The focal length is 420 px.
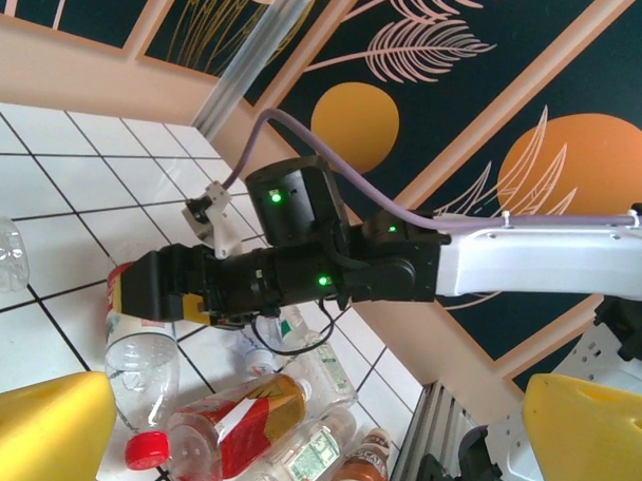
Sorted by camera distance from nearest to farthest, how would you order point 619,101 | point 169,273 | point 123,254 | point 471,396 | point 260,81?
point 169,273 < point 123,254 < point 619,101 < point 471,396 < point 260,81

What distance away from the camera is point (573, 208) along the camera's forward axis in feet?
2.271

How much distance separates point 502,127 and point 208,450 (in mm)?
659

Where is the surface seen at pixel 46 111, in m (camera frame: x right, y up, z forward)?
(-0.391, 0.185, 0.583)

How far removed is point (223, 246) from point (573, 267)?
0.297 metres

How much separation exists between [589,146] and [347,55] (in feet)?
1.455

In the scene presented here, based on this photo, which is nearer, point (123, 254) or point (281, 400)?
point (281, 400)

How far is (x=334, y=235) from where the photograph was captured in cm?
33.4

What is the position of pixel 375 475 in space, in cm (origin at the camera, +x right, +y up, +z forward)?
(5.8, -24.9, 44.0)

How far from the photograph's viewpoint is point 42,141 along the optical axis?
0.536 m

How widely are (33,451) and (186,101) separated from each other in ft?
2.801

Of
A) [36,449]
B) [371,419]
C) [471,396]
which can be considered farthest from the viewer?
[471,396]

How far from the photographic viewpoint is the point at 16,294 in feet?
1.234

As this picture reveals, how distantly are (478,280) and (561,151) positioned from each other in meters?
0.472

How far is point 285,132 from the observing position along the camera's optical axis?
0.865 m

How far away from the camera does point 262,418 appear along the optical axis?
1.245 ft

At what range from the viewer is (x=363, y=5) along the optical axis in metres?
0.760

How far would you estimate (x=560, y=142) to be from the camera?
68.4 centimetres

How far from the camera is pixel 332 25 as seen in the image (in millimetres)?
789

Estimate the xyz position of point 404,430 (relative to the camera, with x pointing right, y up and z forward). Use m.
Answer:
(0.128, -0.291, 0.637)

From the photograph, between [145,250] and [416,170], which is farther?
[416,170]

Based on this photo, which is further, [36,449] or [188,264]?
[188,264]

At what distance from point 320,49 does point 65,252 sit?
0.595m
